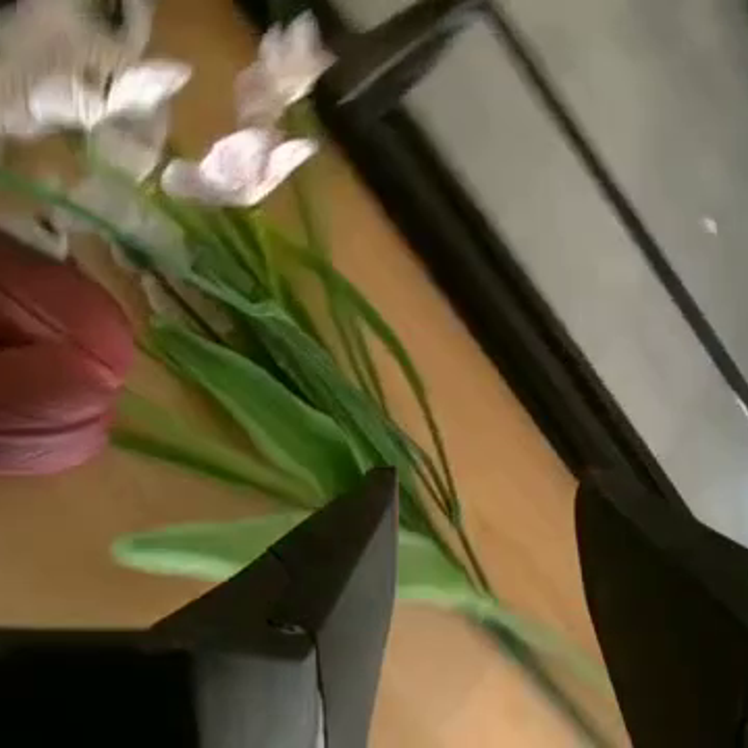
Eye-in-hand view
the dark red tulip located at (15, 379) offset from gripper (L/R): 9.3 centimetres left
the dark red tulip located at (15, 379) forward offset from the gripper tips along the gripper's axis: 3.7 centimetres
